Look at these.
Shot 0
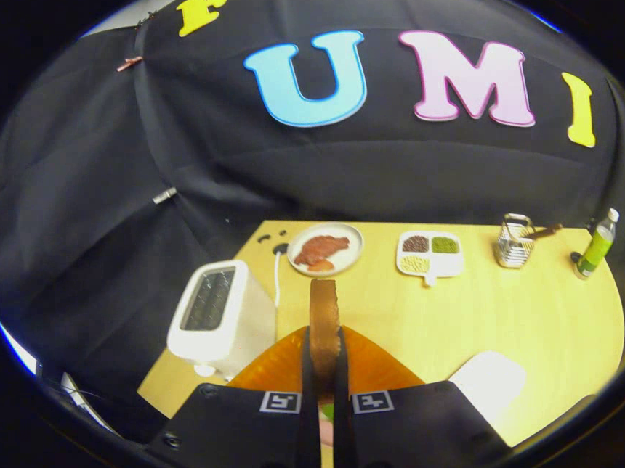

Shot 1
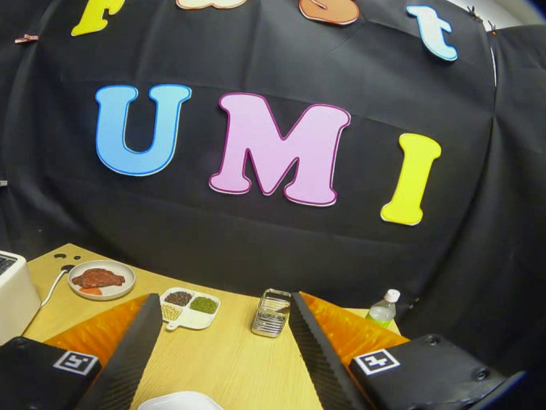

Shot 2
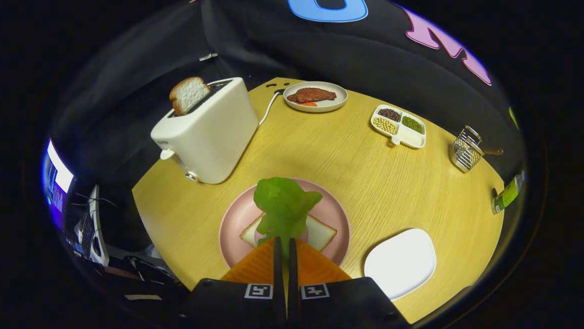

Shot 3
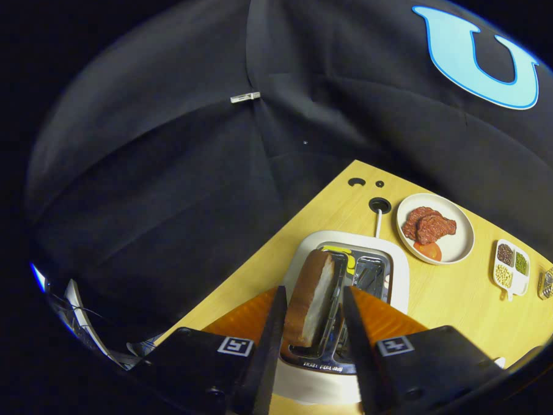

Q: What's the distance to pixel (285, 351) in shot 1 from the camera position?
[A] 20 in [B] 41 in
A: A
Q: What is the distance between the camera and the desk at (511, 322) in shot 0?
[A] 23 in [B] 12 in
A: B
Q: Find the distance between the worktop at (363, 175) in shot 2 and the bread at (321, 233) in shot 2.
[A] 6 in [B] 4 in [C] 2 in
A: A
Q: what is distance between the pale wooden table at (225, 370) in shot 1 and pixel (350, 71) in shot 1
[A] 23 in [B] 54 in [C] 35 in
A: C
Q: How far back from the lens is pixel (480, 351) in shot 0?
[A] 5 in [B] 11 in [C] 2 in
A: B
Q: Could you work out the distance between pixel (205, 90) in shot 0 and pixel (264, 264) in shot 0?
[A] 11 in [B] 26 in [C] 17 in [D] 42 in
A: B
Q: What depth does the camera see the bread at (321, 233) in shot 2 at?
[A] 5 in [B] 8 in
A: B
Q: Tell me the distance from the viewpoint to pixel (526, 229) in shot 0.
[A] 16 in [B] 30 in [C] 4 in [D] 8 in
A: A
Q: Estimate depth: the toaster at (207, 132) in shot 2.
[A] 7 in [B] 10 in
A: B
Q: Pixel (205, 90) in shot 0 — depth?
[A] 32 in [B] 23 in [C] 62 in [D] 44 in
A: B
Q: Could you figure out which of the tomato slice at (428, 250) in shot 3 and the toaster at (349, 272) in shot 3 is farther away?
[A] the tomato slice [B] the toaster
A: A
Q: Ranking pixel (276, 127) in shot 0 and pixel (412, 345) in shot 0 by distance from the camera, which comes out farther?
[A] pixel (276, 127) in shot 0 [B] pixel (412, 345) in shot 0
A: A
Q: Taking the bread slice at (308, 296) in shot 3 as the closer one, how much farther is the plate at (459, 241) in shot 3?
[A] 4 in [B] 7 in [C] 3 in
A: B
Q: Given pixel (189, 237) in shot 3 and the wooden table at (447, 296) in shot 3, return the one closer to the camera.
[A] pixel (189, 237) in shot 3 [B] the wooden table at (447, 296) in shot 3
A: B
